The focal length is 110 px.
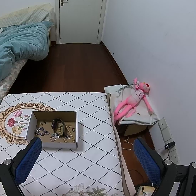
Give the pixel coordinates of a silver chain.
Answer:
(41, 131)

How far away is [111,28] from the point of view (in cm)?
156.7

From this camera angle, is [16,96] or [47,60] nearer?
[16,96]

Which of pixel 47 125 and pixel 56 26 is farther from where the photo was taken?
pixel 56 26

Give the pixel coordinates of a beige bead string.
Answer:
(73, 137)

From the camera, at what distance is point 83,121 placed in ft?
1.44

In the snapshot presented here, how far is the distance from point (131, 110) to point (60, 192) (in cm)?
75.8

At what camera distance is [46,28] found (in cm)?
126.5

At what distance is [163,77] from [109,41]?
1.36m

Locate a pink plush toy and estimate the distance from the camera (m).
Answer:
(133, 101), 0.853 m

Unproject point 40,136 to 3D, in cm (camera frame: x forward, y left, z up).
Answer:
(36.0, 21.5, -14.2)

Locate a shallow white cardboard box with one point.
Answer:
(29, 126)

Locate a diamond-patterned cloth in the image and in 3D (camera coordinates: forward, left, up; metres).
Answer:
(81, 163), at (0.324, 0.054, -0.223)

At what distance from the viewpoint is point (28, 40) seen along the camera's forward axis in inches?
33.16

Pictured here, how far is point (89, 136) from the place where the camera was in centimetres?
39.9

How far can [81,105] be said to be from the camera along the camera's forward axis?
1.623ft

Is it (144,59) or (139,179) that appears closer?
(139,179)

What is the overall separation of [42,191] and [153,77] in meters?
0.96

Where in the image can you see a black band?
(55, 125)

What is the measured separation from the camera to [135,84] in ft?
3.00

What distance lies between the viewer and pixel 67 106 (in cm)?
47.7

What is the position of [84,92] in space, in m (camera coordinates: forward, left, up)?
(0.547, 0.070, 0.026)

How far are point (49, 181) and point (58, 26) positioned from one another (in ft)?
7.46
